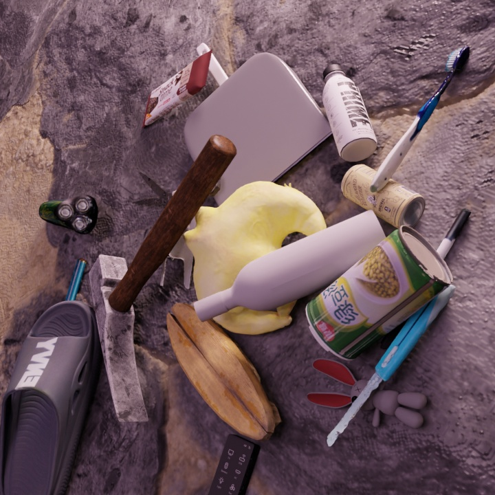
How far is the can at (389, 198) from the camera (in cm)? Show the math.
Opposite edges: (344, 174), (421, 217)
Physical size across the view ~ 8.7 cm
Size in the image = sqrt((421 - 344)**2 + (217 - 174)**2) = 88 px
Focal length ~ 630 px
Depth = focal length * physical size / size in the image = 630 * 8.7 / 88 = 62.3 cm
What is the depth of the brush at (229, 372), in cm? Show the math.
Opposite edges: (171, 308), (271, 435)
Physical size across the view ~ 17.0 cm
Size in the image = sqrt((271 - 171)**2 + (435 - 308)**2) = 162 px
Depth = focal length * physical size / size in the image = 630 * 17.0 / 162 = 66.1 cm
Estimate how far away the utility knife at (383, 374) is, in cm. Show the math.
Opposite edges: (451, 284), (328, 445)
Physical size across the view ~ 17.8 cm
Size in the image = sqrt((451 - 328)**2 + (445 - 284)**2) = 203 px
Depth = focal length * physical size / size in the image = 630 * 17.8 / 203 = 55.2 cm
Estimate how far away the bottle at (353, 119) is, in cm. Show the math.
Opposite edges: (329, 64), (362, 160)
Physical size across the view ~ 11.0 cm
Size in the image = sqrt((362 - 329)**2 + (160 - 64)**2) = 102 px
Depth = focal length * physical size / size in the image = 630 * 11.0 / 102 = 67.9 cm
